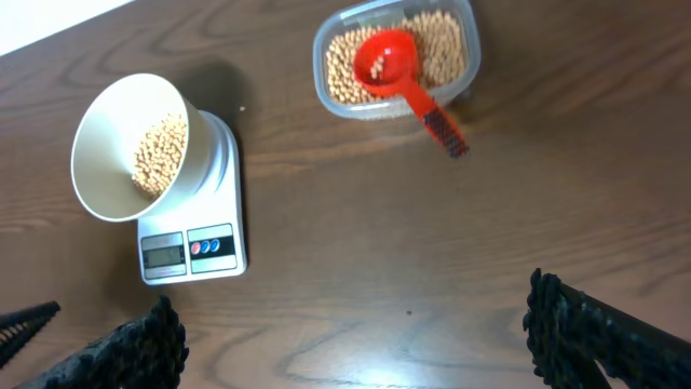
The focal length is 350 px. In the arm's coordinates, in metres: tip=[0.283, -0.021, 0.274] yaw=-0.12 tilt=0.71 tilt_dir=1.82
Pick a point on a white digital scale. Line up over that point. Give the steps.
White digital scale: pixel (190, 238)
Spot straight below the gripper: (423, 285)
Error right in the image ≈ -0.279 m
Error up in the image ≈ 0.052 m
Image right, in the arm's axes = (cos(yaw), sin(yaw)) = (cos(-0.12), sin(-0.12)) = (0.993, -0.120)
Image up, in the arm's axes = (-sin(yaw), cos(yaw)) = (0.120, 0.993)
Move = error right * image right + error up * image up = -0.279 * (0.993, -0.120) + 0.052 * (0.120, 0.993) = (-0.271, 0.085) m
Goal = tip + move = (0.283, -0.021) + (-0.271, 0.085) = (0.012, 0.064) m
Length of the move = sqrt((-0.271)^2 + 0.085^2) = 0.284 m
Lined up already (within 0.02 m)? 0.284 >= 0.02, so no
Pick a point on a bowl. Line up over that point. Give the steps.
Bowl: pixel (135, 103)
Spot straight below the gripper: (423, 285)
Error right in the image ≈ -0.331 m
Error up in the image ≈ 0.212 m
Image right, in the arm's axes = (cos(yaw), sin(yaw)) = (cos(-0.12), sin(-0.12)) = (0.993, -0.120)
Image up, in the arm's axes = (-sin(yaw), cos(yaw)) = (0.120, 0.993)
Move = error right * image right + error up * image up = -0.331 * (0.993, -0.120) + 0.212 * (0.120, 0.993) = (-0.303, 0.250) m
Goal = tip + move = (0.283, -0.021) + (-0.303, 0.250) = (-0.020, 0.229) m
Length of the move = sqrt((-0.303)^2 + 0.250^2) = 0.393 m
Lined up already (within 0.02 m)? 0.393 >= 0.02, so no
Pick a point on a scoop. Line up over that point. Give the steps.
Scoop: pixel (390, 44)
Spot straight below the gripper: (423, 285)
Error right in the image ≈ -0.019 m
Error up in the image ≈ 0.239 m
Image right, in the arm's axes = (cos(yaw), sin(yaw)) = (cos(-0.12), sin(-0.12)) = (0.993, -0.120)
Image up, in the arm's axes = (-sin(yaw), cos(yaw)) = (0.120, 0.993)
Move = error right * image right + error up * image up = -0.019 * (0.993, -0.120) + 0.239 * (0.120, 0.993) = (0.010, 0.240) m
Goal = tip + move = (0.283, -0.021) + (0.010, 0.240) = (0.293, 0.219) m
Length of the move = sqrt(0.010^2 + 0.240^2) = 0.240 m
Lined up already (within 0.02 m)? 0.240 >= 0.02, so no
